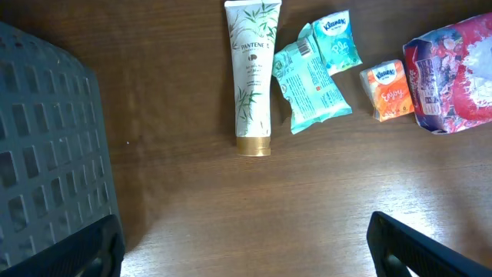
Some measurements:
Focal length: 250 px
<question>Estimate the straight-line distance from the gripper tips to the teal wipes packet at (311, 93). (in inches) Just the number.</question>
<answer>10.4</answer>
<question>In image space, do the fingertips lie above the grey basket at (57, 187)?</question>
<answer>no</answer>
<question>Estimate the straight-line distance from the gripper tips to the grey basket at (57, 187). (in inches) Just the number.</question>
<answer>9.3</answer>
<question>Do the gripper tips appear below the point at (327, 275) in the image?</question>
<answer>no</answer>
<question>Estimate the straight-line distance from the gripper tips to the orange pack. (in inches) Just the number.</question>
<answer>12.9</answer>
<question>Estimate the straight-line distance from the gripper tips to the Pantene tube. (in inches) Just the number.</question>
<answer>12.1</answer>
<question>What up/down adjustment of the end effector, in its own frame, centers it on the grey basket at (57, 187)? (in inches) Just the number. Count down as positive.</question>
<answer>3.0</answer>
